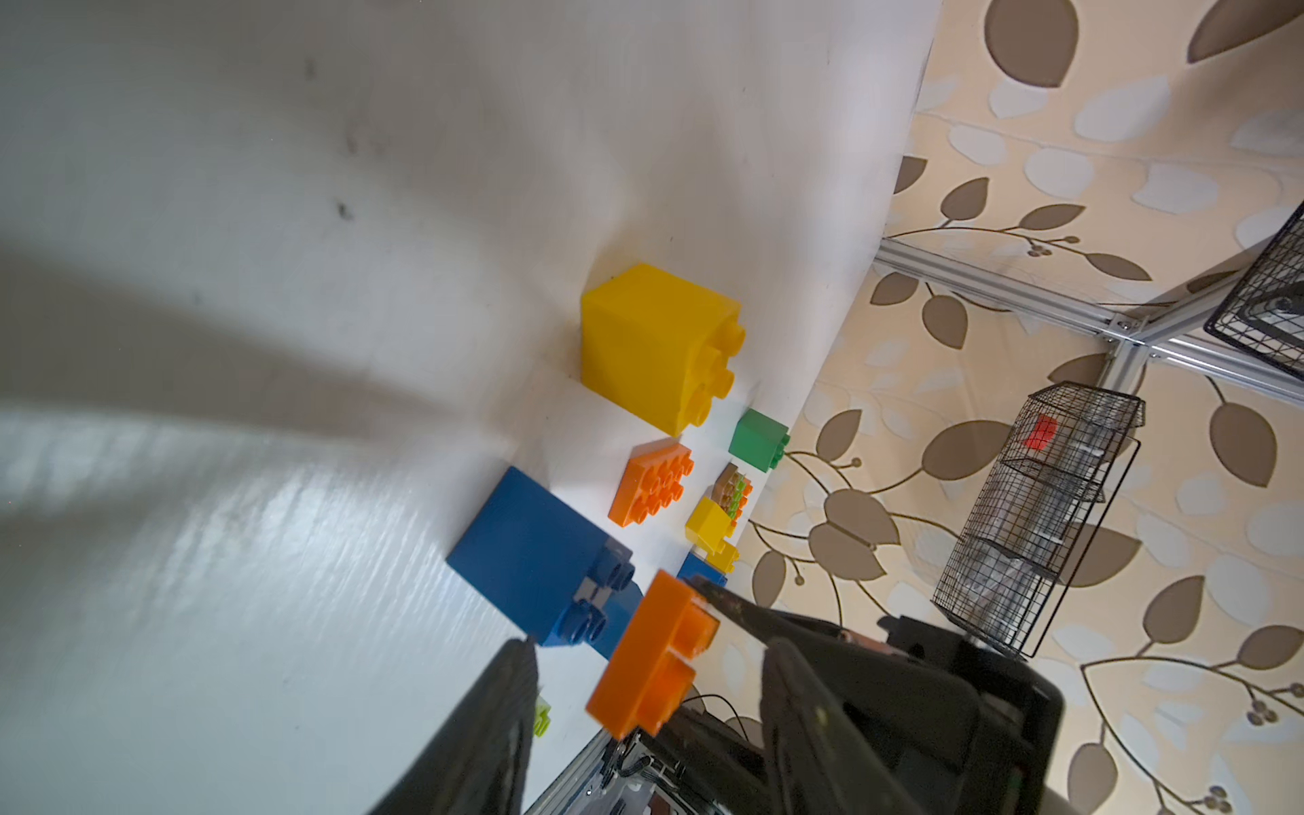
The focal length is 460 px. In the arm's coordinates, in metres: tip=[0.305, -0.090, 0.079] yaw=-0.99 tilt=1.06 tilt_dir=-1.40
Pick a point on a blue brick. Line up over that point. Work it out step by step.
Blue brick: pixel (536, 558)
Spot straight below the gripper: (437, 510)
Gap right in the picture ~ 0.008 m
Gap up in the picture ~ -0.017 m
Picture right, in the arm's axes = (cos(yaw), sin(yaw)) = (cos(-0.99), sin(-0.99)) = (0.549, -0.836)
Picture up, in the arm's axes = (-sin(yaw), cos(yaw)) = (0.836, 0.549)
Move = gap right * picture right + gap up * picture up = 0.008 * (0.549, -0.836) + (-0.017) * (0.836, 0.549) = (-0.010, -0.016) m
Goal = tip + move = (0.305, -0.090) + (-0.010, -0.016) = (0.295, -0.106) m
Distance to move = sqrt((-0.010)**2 + (-0.016)**2) = 0.019 m
Lined up already (within 0.02 m)? 0.019 < 0.02, so yes
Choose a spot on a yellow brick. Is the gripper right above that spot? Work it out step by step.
Yellow brick: pixel (663, 332)
Spot straight below the gripper: (437, 510)
Gap right in the picture ~ 0.062 m
Gap up in the picture ~ 0.027 m
Picture right, in the arm's axes = (cos(yaw), sin(yaw)) = (cos(-0.99), sin(-0.99)) = (0.549, -0.836)
Picture up, in the arm's axes = (-sin(yaw), cos(yaw)) = (0.836, 0.549)
Move = gap right * picture right + gap up * picture up = 0.062 * (0.549, -0.836) + 0.027 * (0.836, 0.549) = (0.057, -0.037) m
Goal = tip + move = (0.305, -0.090) + (0.057, -0.037) = (0.362, -0.127) m
Distance to move = sqrt(0.057**2 + (-0.037)**2) = 0.068 m
Lined up (within 0.02 m)? 0.068 >= 0.02, so no
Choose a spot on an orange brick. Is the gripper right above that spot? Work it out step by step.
Orange brick: pixel (645, 683)
Spot straight below the gripper: (437, 510)
Gap right in the picture ~ 0.002 m
Gap up in the picture ~ -0.033 m
Picture right, in the arm's axes = (cos(yaw), sin(yaw)) = (cos(-0.99), sin(-0.99)) = (0.549, -0.836)
Picture up, in the arm's axes = (-sin(yaw), cos(yaw)) = (0.836, 0.549)
Move = gap right * picture right + gap up * picture up = 0.002 * (0.549, -0.836) + (-0.033) * (0.836, 0.549) = (-0.026, -0.020) m
Goal = tip + move = (0.305, -0.090) + (-0.026, -0.020) = (0.279, -0.110) m
Distance to move = sqrt((-0.026)**2 + (-0.020)**2) = 0.033 m
Lined up (within 0.02 m)? 0.033 >= 0.02, so no
